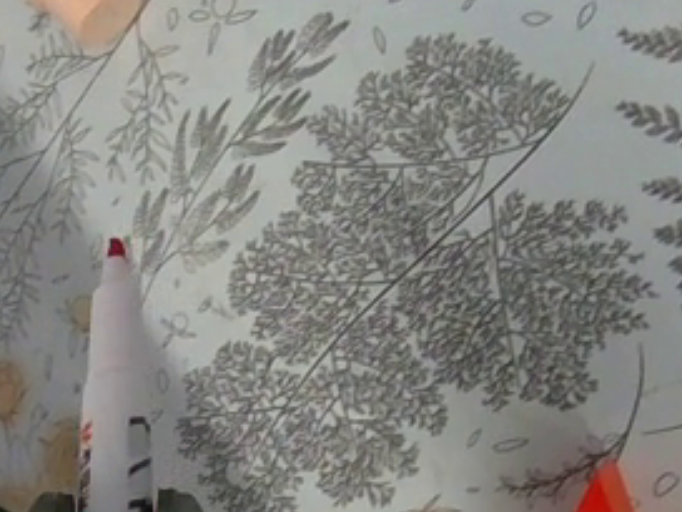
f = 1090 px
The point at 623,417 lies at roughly 292 millimetres from the camera.
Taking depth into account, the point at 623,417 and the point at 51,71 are 208 millimetres apart.
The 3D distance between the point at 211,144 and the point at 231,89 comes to 17 millimetres.
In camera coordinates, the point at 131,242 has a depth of 347 millimetres.
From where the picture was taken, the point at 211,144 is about 337 millimetres away.
